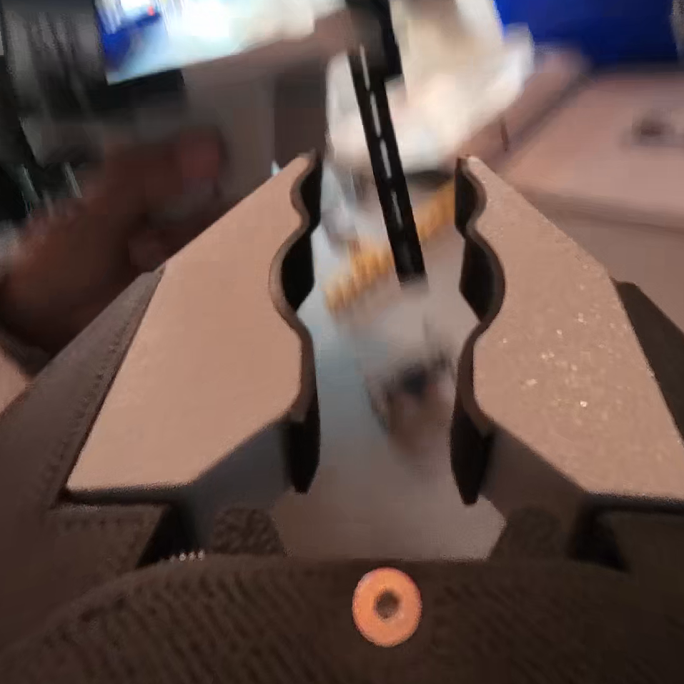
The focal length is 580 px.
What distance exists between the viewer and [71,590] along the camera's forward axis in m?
0.06

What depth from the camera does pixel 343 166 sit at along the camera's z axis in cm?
41.8

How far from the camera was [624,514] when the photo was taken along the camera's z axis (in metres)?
0.06

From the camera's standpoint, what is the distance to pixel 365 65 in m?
0.17

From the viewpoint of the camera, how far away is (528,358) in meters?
0.08

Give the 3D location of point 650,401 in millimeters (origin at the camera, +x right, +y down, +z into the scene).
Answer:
(39, 7, 73)

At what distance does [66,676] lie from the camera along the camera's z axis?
55 millimetres

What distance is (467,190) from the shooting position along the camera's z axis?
116 millimetres

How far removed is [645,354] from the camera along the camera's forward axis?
78 mm

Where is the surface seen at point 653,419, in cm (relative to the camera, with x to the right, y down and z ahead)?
(3.9, 0.9, 7.2)

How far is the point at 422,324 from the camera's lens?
10.16 inches
